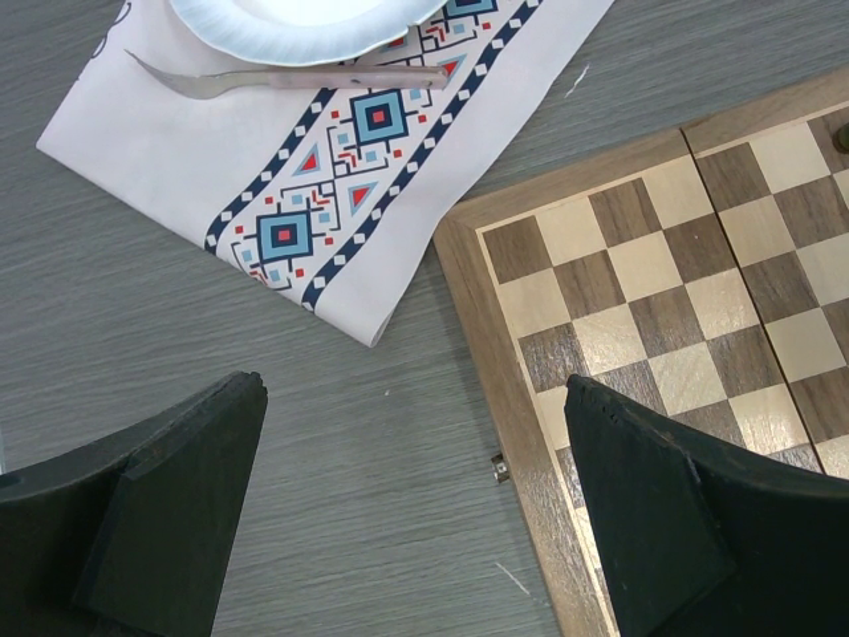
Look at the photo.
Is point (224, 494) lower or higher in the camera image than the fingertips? Lower.
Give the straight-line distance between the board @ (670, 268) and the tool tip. Approx. 18.1cm.
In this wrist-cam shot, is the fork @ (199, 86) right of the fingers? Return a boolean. False
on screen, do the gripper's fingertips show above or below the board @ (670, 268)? Below.
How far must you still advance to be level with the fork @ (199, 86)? Approx. 25.4cm.
